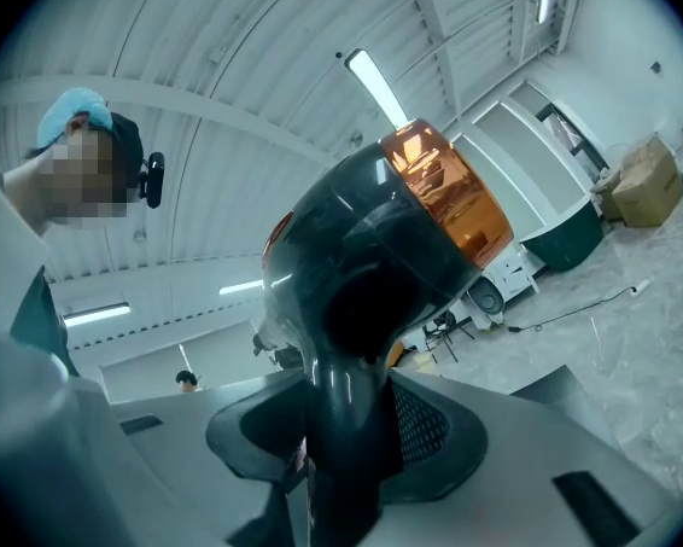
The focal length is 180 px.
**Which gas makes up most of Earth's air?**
Nitrogen makes up most of Earth's air.

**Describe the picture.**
A fisheye view shows a glossy dark object like a hair dryer with a translucent orange end, held up between black gripper jaws, with a person in a cap at the left.

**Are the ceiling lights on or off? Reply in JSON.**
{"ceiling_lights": "on"}

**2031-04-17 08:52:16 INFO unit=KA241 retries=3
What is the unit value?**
The unit value is KA241.

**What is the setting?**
It is a large indoor room with a pale ribbed ceiling and strip lights.

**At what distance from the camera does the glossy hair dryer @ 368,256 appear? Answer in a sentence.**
The depth of the glossy hair dryer @ 368,256 is 0.08 m.

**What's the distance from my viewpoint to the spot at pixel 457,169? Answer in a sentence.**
In this image, the depth of the spot at pixel 457,169 is roughly 0.07 m.

